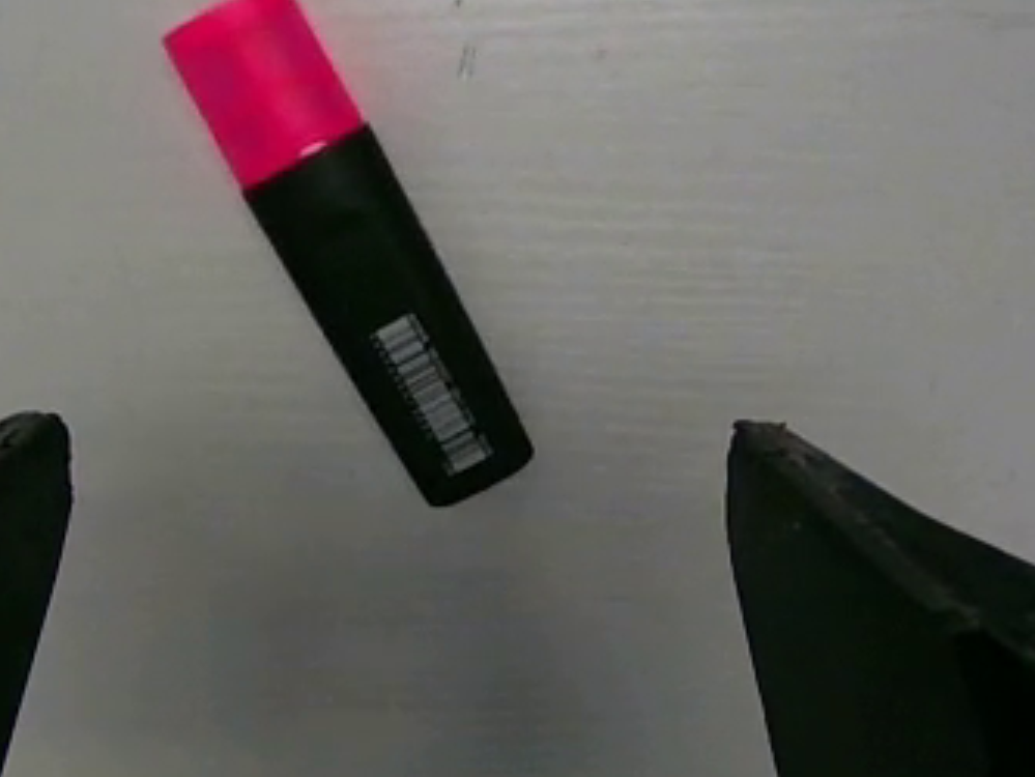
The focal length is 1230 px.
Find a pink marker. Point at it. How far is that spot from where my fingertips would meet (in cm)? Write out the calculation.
Where the fingertips would meet: at (389, 444), depth ≈ 14.9 cm
Pink marker: at (346, 240), depth ≈ 22.6 cm
Forward = object depth − fingertip depth = 22.6 − 14.9 = 7.7 cm
Right of the fingertips ≈ -1.1 cm
Down from the fingertips ≈ -2.9 cm
Straight-line distance = √(forward² + right² + down²) = √(7.7² + (-1.1)² + (-2.9)²) = 8.3 cm
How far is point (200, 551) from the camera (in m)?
0.253
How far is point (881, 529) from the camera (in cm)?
10.4
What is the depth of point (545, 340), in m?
0.244
